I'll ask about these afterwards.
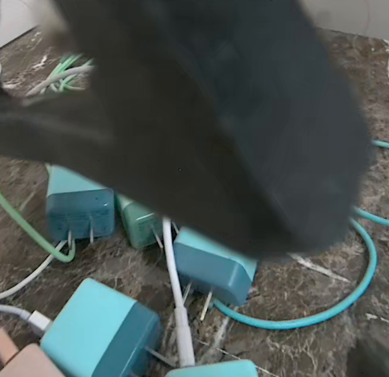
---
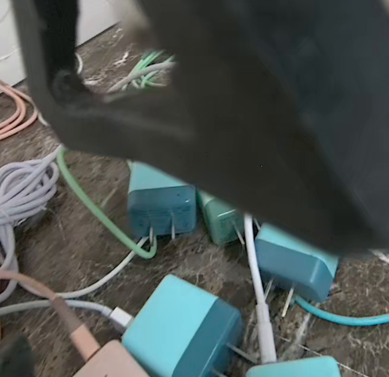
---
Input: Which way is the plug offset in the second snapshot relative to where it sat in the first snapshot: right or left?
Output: right
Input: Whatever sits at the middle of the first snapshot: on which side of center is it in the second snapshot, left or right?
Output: right
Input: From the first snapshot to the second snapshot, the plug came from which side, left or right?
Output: left
